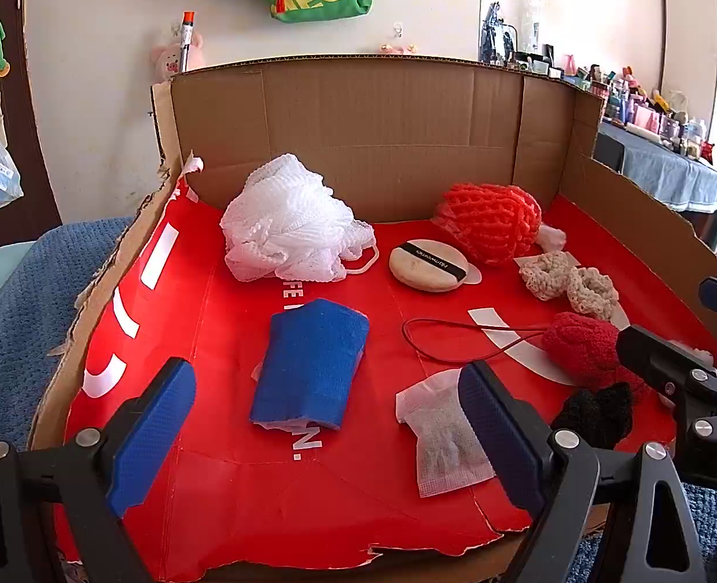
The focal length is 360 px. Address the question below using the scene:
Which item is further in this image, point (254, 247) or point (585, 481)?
point (254, 247)

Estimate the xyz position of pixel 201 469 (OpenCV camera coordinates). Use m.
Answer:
(-0.061, 0.073, 0.122)

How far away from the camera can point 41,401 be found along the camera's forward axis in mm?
75

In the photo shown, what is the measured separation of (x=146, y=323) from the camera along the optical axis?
0.153 meters

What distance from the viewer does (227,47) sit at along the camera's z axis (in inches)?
35.64

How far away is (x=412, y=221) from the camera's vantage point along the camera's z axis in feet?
0.997

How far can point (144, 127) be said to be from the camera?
100.1 centimetres

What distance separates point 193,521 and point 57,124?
1.493 metres

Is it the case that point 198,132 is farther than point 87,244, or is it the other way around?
point 87,244

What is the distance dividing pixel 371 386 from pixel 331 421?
3.3 cm

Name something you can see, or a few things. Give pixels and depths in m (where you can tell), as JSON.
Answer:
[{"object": "cardboard tray", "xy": [375, 127], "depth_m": 0.249}, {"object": "white sachet", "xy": [444, 440], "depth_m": 0.132}, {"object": "blue folded cloth", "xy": [311, 365], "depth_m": 0.161}, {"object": "orange knit ball", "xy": [491, 223], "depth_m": 0.232}, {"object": "round powder puff", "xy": [430, 266], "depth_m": 0.231}, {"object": "white mesh puff", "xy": [291, 229]}]

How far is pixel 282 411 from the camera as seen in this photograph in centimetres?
14.3

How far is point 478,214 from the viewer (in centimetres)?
23.8

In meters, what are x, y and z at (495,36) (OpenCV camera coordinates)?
(0.559, -0.957, 1.044)

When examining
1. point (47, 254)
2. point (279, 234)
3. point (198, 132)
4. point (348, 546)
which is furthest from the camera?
point (47, 254)

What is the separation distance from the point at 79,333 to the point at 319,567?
116mm

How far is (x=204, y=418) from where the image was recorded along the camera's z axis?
0.455 ft

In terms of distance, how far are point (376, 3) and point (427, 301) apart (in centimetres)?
118.6
